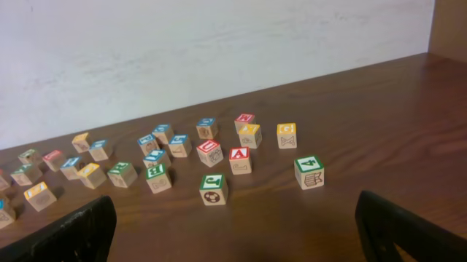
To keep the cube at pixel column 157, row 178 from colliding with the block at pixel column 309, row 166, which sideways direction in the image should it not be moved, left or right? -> right
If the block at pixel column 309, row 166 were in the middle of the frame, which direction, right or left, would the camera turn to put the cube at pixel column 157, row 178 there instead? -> left
